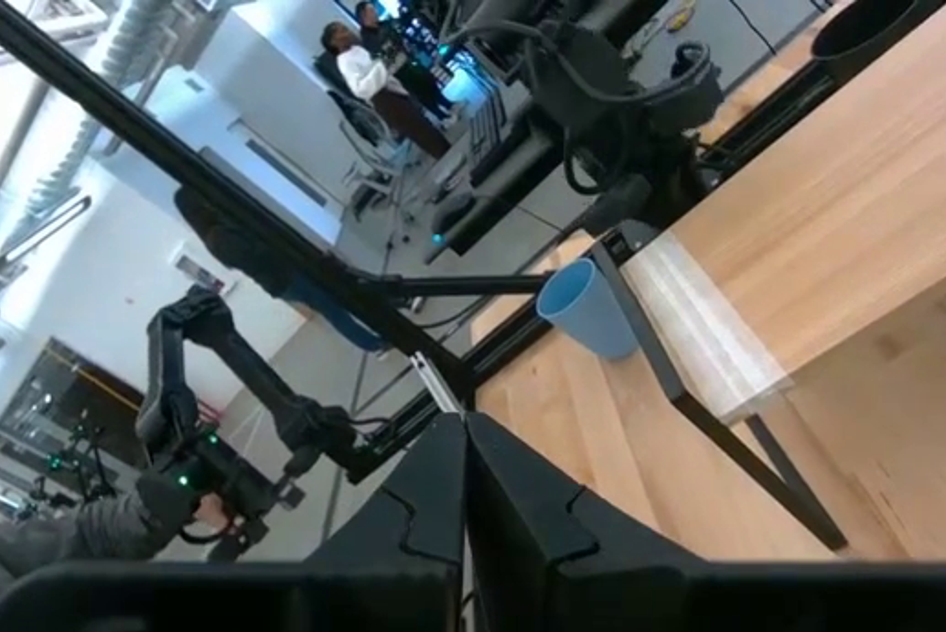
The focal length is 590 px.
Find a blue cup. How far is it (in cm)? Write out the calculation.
Location: (577, 305)
Opposite edges: (559, 270), (602, 357)
Apparent size = √((602 - 559)² + (357 - 270)²) = 97 px
True size ≈ 10.6 cm
Depth = focal length · true size / apparent size = 590 · 10.6 / 97 = 64.5 cm
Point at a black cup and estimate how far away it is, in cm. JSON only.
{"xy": [870, 26], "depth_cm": 48.6}
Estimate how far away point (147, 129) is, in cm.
70.3
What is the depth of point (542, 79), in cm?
47.5
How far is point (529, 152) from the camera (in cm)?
113.6
